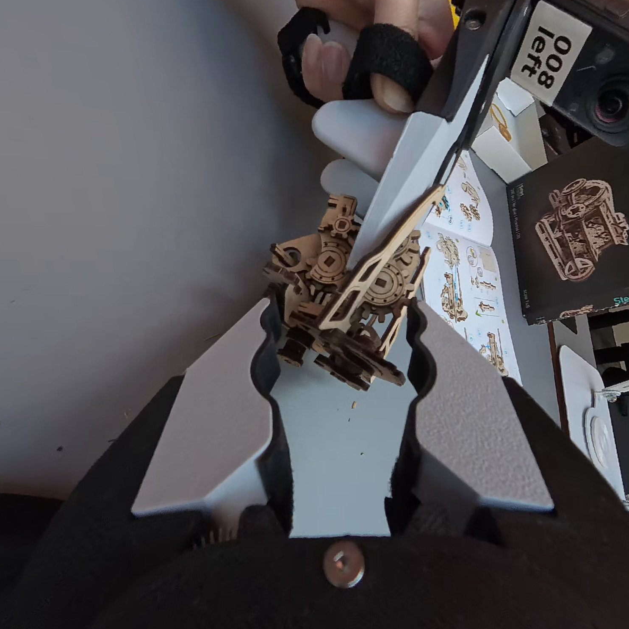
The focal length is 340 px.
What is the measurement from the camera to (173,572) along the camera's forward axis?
0.166ft

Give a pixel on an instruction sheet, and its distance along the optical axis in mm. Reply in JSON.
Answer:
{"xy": [466, 267], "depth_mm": 309}

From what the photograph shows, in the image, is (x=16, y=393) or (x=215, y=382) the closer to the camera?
(x=215, y=382)

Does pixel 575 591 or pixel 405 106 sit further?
pixel 405 106

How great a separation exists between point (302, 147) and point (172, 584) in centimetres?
23.0

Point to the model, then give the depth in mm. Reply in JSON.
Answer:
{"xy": [339, 294], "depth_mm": 124}

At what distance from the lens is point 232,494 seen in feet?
0.215

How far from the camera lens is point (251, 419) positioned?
0.262ft

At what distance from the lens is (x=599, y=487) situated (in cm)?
5.8

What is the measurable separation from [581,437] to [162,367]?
1.512 ft

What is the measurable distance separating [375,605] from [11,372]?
130 millimetres

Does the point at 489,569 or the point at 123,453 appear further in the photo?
the point at 123,453

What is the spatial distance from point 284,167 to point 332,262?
102mm

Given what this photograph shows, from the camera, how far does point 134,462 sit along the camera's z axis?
2.85 inches

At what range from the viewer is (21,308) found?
0.126 meters

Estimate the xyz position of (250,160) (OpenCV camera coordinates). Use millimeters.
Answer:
(-34, -85, 199)

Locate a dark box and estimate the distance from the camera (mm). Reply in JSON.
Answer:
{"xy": [602, 228], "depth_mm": 320}

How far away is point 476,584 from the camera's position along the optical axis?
4.4 centimetres

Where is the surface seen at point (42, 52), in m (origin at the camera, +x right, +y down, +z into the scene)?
(-0.107, -0.104, 0.152)

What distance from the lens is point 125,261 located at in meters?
0.148
